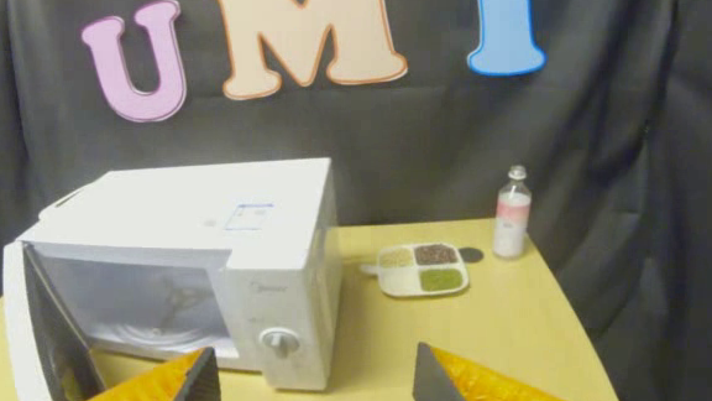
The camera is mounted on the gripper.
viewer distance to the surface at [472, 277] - 671 millimeters
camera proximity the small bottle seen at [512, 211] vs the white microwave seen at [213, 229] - the white microwave
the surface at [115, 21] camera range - 670 millimeters
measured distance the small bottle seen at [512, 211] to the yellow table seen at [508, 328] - 233 millimeters
